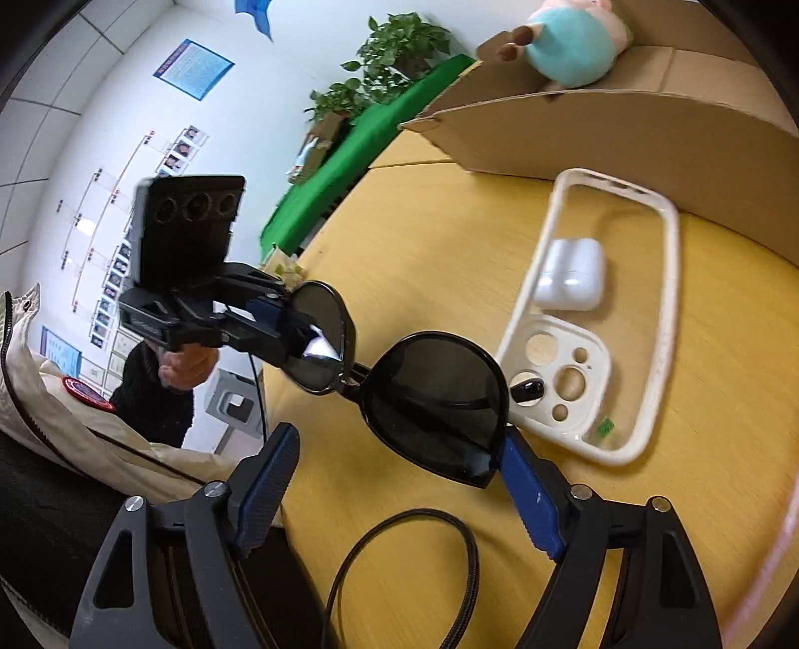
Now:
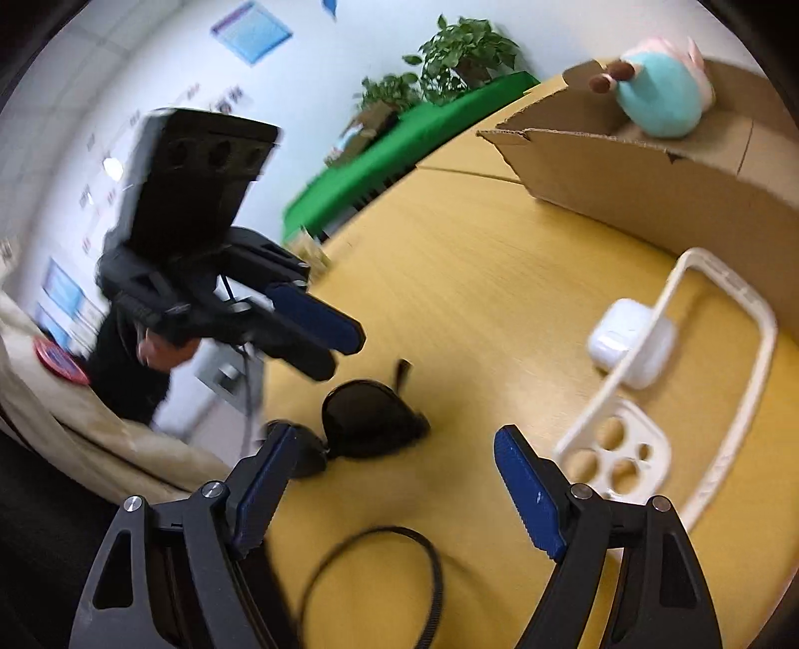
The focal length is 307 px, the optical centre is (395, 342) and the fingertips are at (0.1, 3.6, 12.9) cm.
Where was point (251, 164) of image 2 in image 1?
[225, 208]
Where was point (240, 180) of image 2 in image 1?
[219, 222]
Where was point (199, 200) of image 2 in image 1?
[190, 243]
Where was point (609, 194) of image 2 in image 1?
[521, 151]
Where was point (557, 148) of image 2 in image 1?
[462, 121]
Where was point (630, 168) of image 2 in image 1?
[528, 123]
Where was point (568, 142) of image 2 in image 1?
[472, 113]
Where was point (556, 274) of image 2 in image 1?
[484, 231]
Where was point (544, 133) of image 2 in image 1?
[451, 111]
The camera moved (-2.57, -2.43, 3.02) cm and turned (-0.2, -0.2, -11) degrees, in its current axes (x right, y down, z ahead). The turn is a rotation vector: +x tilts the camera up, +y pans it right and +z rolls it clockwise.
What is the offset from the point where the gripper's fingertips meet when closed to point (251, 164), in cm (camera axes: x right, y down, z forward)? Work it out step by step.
Match in image 1: (225, 208)
Lens distortion: too large to triangulate
Depth by eye ≈ 12.2 cm
Right of the camera ≈ -7.2 cm
Down from the camera ≈ -8.9 cm
Offset = (right, down, depth) - fingertips = (-7.2, -8.9, 12.2) - (0.1, 3.6, 12.9) = (-7.3, -12.5, -0.7) cm
If I closed now, would that point be between the fingertips? no
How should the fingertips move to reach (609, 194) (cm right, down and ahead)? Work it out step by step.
Match in image 1: (521, 151)
Lens distortion: too large to triangulate
Depth by eye ≈ 16.4 cm
Right of the camera ≈ 15.7 cm
Down from the camera ≈ -10.8 cm
Offset = (right, down, depth) - fingertips = (15.7, -10.8, 16.4) - (0.1, 3.6, 12.9) = (15.6, -14.4, 3.5) cm
If I closed now, would that point be between the fingertips? no
